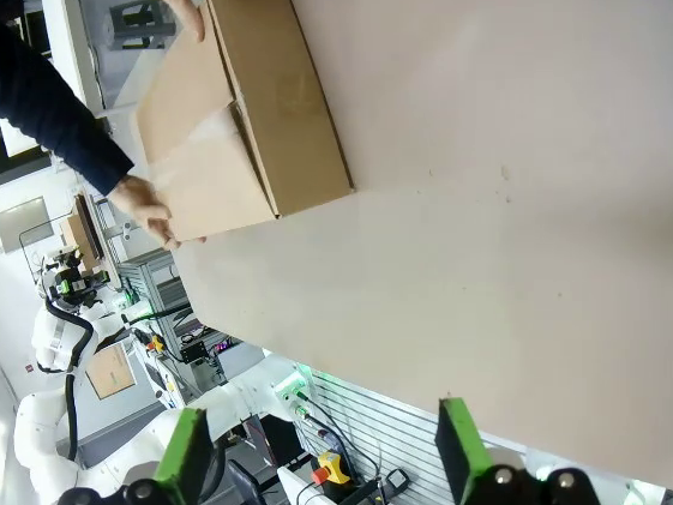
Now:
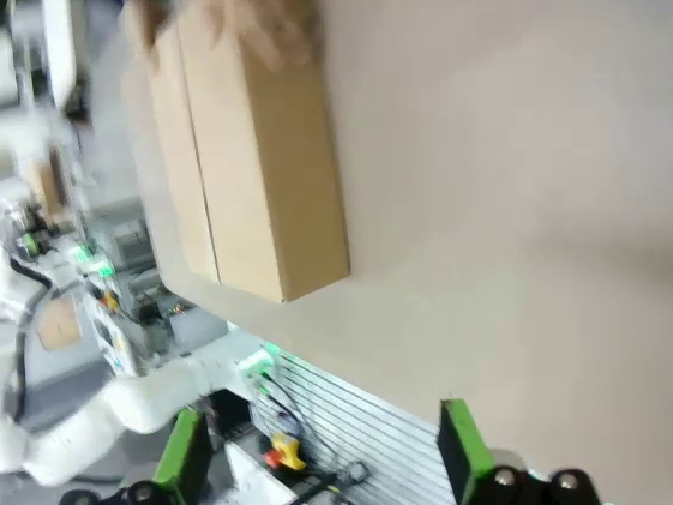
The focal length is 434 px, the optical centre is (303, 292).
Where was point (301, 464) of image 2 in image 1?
[345, 478]
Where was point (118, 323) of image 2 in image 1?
[167, 365]
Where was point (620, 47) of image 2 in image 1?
[527, 17]
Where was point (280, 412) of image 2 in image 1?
[320, 429]
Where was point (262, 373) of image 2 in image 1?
[297, 393]
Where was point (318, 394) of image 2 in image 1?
[353, 407]
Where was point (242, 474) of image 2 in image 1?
[294, 495]
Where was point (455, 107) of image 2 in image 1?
[399, 111]
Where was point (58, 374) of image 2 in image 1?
[116, 423]
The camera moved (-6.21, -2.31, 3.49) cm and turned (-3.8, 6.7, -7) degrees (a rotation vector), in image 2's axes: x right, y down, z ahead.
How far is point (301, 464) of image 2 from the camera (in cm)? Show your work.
In image 1: (345, 478)
Lens distortion: too large to triangulate
Estimated depth ≈ 106.1 cm
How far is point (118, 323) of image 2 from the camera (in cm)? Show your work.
In image 1: (167, 365)
Lens distortion: too large to triangulate
Estimated depth ≈ 225.0 cm
